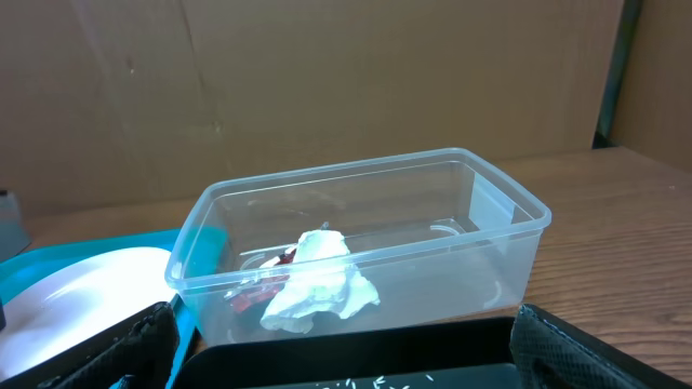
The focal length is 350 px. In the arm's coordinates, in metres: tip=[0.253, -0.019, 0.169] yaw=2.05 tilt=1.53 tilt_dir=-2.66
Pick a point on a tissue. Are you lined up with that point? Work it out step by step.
Tissue: at (319, 282)
Where the gripper would land if it went straight down: below the image
Offset right in the image: about -0.031 m
Offset up in the image: about 0.148 m
Image right, in the arm's axes = (cos(yaw), sin(yaw)) = (cos(2.05), sin(2.05)) = (-0.461, 0.887)
Image up, in the arm's axes = (-sin(yaw), cos(yaw)) = (-0.887, -0.461)
Move = offset right * image right + offset up * image up = -0.031 * (-0.461, 0.887) + 0.148 * (-0.887, -0.461) = (-0.117, -0.096) m
Goal = tip + move = (0.253, -0.019) + (-0.117, -0.096) = (0.136, -0.115) m
Length of the move = sqrt((-0.117)^2 + (-0.096)^2) = 0.151 m
Lined up (within 0.02 m)? 0.151 >= 0.02, so no
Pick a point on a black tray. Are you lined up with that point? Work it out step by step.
Black tray: at (357, 351)
Where the gripper would land if it went straight down: below the image
Offset right in the image: about -0.005 m
Offset up in the image: about 0.116 m
Image right, in the arm's axes = (cos(yaw), sin(yaw)) = (cos(2.05), sin(2.05)) = (-0.461, 0.887)
Image up, in the arm's axes = (-sin(yaw), cos(yaw)) = (-0.887, -0.461)
Move = offset right * image right + offset up * image up = -0.005 * (-0.461, 0.887) + 0.116 * (-0.887, -0.461) = (-0.101, -0.058) m
Goal = tip + move = (0.253, -0.019) + (-0.101, -0.058) = (0.152, -0.077) m
Length of the move = sqrt((-0.101)^2 + (-0.058)^2) = 0.116 m
Lined up (within 0.02 m)? 0.116 >= 0.02, so no
